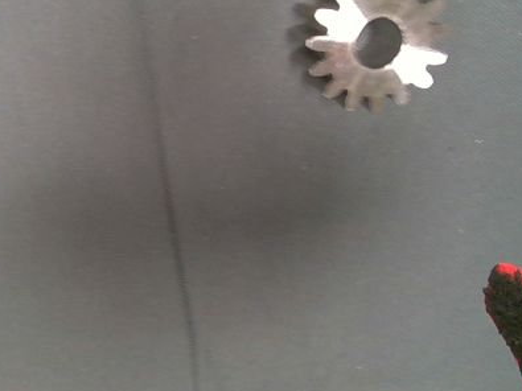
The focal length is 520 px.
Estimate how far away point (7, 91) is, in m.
0.181
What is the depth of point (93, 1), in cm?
17.2
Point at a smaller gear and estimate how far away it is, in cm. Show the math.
Position in the image: (385, 4)
Edge pixels: (305, 43), (437, 36)
Size in pixels = √((437 − 305)² + (43 − 36)²) = 132 px
True size ≈ 4.0 cm
Distance from the camera = focal length × true size ÷ size in pixels = 520 × 4.0 ÷ 132 = 15.8 cm
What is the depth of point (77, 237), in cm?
20.3
